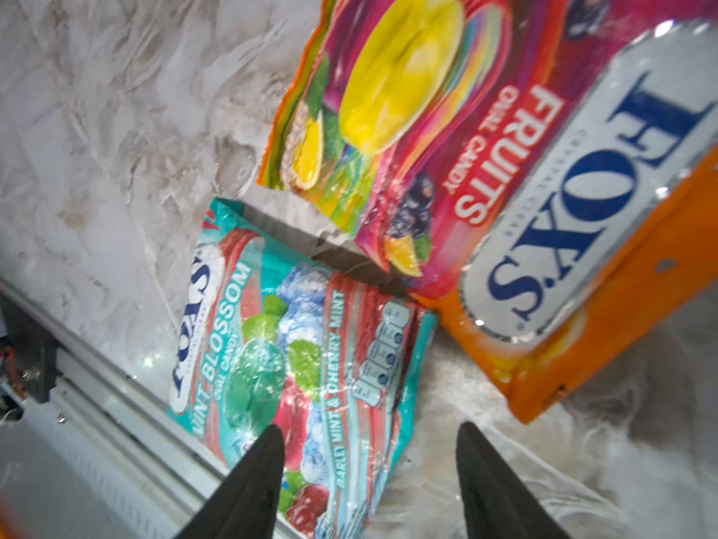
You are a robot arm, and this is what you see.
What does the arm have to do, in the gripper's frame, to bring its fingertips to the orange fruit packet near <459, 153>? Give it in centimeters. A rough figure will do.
right: 3, then up: 7, then forward: 5
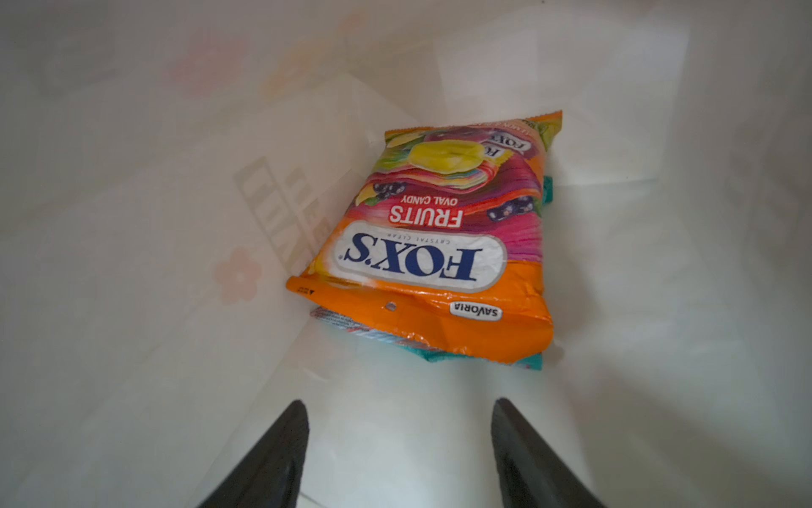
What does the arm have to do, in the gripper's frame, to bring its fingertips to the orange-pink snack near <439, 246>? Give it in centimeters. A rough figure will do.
right: 2, then up: 2, then forward: 9
